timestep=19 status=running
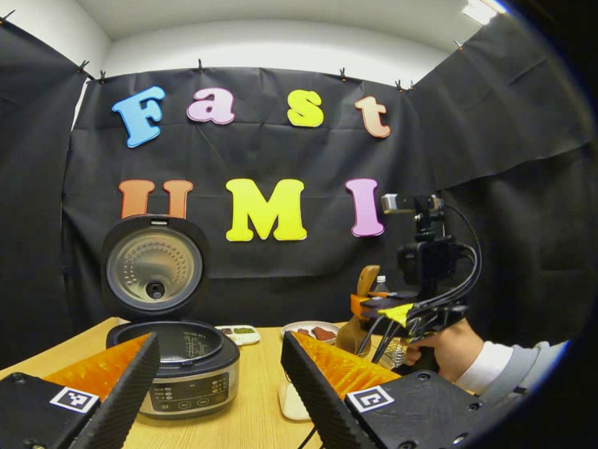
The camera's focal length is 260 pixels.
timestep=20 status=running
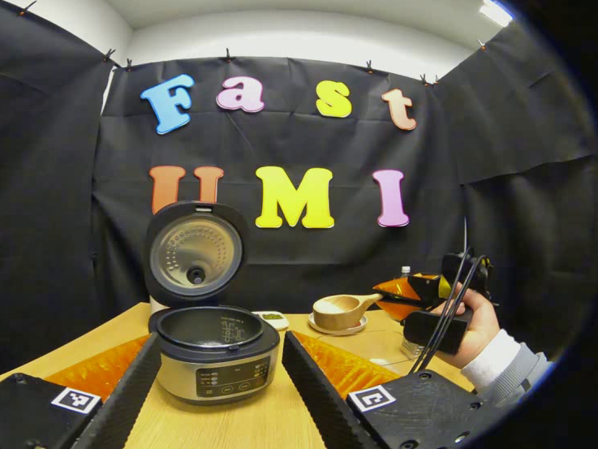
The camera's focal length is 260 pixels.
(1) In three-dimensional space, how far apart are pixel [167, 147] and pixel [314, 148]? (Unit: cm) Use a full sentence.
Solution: A straight line from pixel [167, 147] to pixel [314, 148] would be 64.6 centimetres long.
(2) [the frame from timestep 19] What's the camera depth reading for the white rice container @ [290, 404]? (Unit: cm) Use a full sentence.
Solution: The distance from the camera to the white rice container @ [290, 404] comes out to 34.4 centimetres.
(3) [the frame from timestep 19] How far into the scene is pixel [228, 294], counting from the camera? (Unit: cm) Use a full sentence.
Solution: The depth of pixel [228, 294] is 96.5 centimetres.
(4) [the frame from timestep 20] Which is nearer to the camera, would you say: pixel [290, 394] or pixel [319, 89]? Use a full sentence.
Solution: From the camera's viewpoint, the closer of pixel [290, 394] and pixel [319, 89] is pixel [290, 394].
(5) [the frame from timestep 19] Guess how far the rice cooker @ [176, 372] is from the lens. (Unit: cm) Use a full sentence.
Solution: By my estimate, the rice cooker @ [176, 372] is 27.2 centimetres from the camera.
